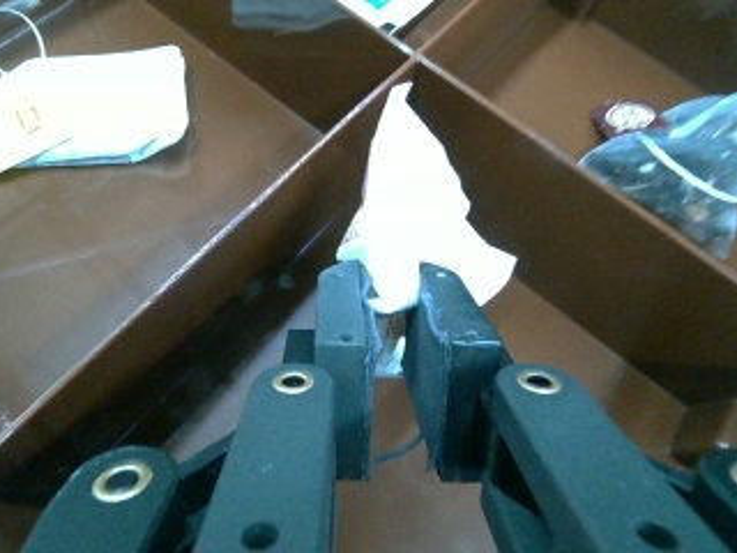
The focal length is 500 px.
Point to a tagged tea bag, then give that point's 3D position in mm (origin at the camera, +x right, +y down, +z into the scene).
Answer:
(72, 109), at (-88, -50, 143)

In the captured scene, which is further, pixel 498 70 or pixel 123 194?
pixel 498 70

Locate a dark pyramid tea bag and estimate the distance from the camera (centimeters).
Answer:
(694,162), 16.3 centimeters

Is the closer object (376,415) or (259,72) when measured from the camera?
(376,415)

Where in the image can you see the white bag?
(418, 208)

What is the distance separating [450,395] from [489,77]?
0.147m

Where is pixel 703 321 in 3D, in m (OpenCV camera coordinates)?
(0.082, 0.011, 0.126)

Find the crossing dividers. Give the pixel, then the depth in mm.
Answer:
[544,197], 129 mm

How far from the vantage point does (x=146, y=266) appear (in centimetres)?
13.8

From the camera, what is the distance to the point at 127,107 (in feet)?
0.482

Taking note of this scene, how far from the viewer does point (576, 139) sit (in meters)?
0.184

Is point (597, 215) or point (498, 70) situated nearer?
point (597, 215)

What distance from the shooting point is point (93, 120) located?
0.469ft

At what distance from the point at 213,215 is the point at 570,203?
0.099 meters

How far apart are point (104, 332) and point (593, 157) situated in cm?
16.4

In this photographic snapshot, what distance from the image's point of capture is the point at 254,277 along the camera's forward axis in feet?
0.405

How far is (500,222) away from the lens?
14.4 centimetres

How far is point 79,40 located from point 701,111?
208 millimetres

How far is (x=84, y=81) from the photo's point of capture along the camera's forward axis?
0.148 meters

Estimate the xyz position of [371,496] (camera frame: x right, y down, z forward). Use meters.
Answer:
(0.001, 0.056, 0.126)

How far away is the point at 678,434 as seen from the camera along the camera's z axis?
0.145 metres
